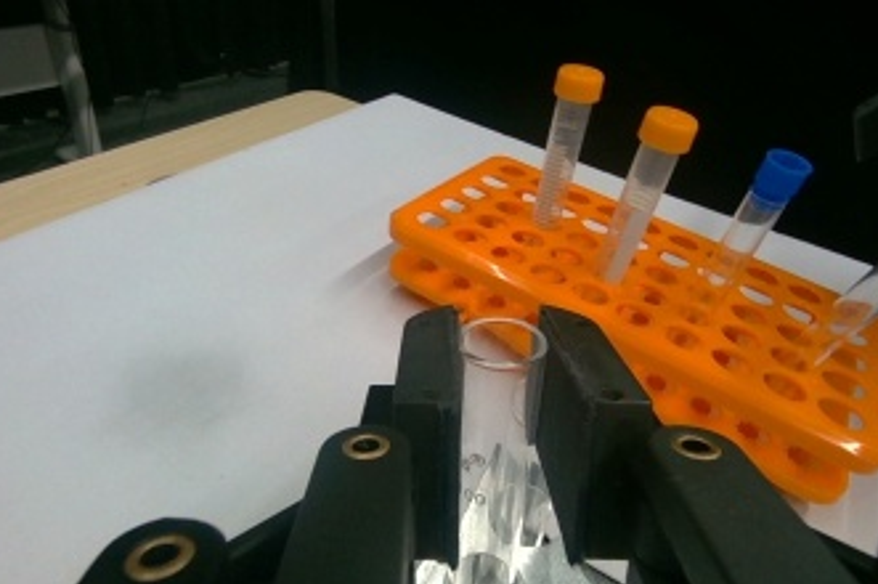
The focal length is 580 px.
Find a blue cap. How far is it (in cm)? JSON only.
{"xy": [783, 171], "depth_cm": 20.9}
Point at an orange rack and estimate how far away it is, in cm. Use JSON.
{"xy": [717, 362], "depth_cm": 25.5}
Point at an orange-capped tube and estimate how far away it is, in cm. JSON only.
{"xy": [576, 86], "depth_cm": 26.0}
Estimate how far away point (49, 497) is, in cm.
20.4
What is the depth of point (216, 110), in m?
2.08
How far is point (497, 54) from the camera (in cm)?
117.1
